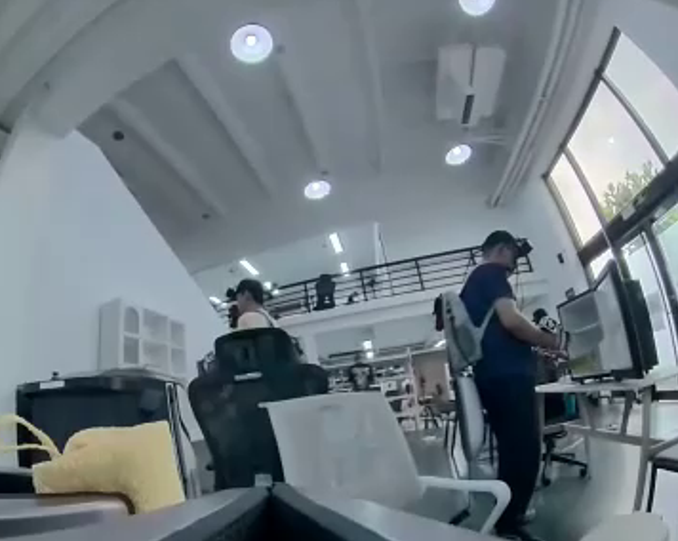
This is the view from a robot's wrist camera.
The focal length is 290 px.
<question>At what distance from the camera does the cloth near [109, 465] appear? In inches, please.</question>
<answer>3.1</answer>
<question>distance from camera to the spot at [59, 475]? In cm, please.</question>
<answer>6.3</answer>
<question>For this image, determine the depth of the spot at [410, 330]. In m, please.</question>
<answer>5.559</answer>
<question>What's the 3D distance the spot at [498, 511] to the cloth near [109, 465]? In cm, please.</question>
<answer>94.7</answer>
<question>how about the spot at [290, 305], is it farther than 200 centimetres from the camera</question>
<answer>Yes</answer>
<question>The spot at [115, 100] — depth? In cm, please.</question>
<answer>348.6</answer>
